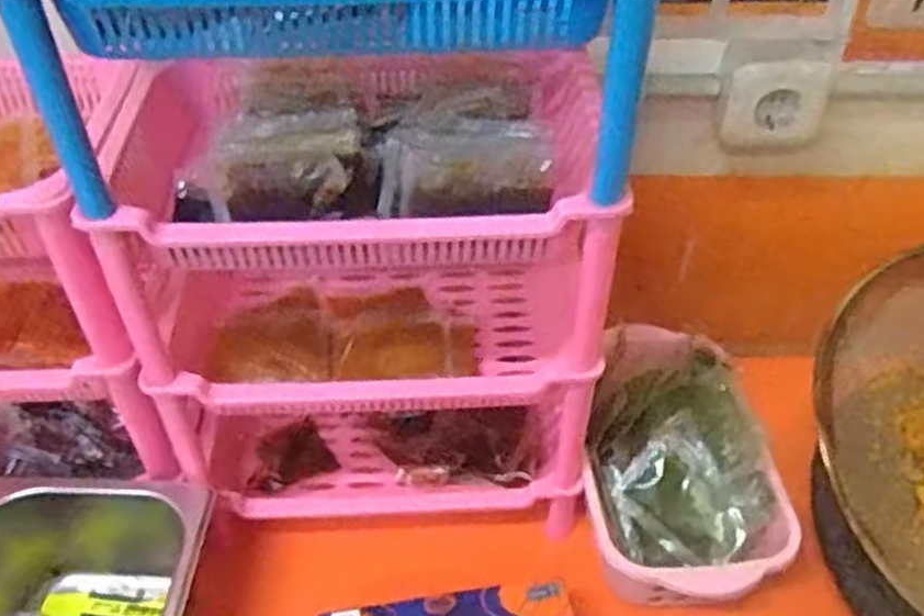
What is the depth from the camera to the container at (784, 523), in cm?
66.7
